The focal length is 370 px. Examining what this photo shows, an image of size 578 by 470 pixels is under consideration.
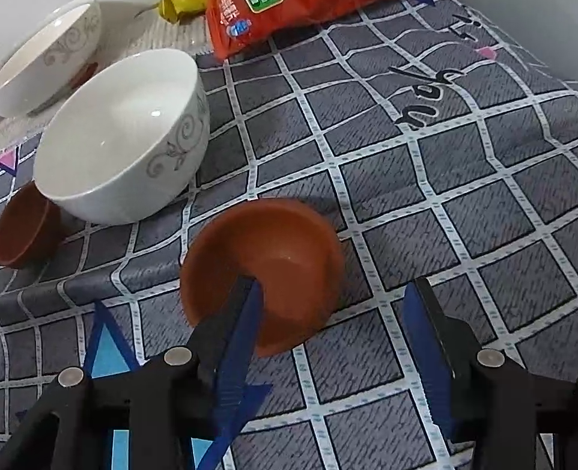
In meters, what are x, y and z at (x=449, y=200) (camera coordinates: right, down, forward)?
(0.080, -0.016, 0.172)

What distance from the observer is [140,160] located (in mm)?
162

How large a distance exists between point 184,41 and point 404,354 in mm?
347

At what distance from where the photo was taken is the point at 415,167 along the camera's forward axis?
179 millimetres

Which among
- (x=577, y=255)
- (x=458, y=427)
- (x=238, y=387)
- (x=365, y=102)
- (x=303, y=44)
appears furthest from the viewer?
(x=303, y=44)

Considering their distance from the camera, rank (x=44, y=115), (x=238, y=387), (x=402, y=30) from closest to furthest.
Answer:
(x=238, y=387)
(x=402, y=30)
(x=44, y=115)

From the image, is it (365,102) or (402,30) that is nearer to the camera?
(365,102)

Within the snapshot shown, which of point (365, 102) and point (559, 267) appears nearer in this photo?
point (559, 267)

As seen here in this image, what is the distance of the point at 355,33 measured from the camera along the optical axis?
0.26 metres

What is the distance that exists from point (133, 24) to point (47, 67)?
15.4 centimetres

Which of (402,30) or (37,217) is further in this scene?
(402,30)

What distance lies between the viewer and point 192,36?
33.2 centimetres

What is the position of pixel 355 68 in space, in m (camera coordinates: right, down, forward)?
(0.047, -0.119, 0.244)

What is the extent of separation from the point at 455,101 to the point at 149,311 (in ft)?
0.66

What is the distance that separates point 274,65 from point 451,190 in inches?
6.83

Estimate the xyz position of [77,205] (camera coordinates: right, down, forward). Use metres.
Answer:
(-0.110, -0.012, 0.169)

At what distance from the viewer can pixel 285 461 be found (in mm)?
135

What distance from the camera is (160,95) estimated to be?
0.738 ft

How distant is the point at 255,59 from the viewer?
0.918 ft

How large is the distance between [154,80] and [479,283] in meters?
0.23

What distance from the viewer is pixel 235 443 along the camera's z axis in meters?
0.14

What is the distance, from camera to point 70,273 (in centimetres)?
21.3

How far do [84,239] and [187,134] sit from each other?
116mm
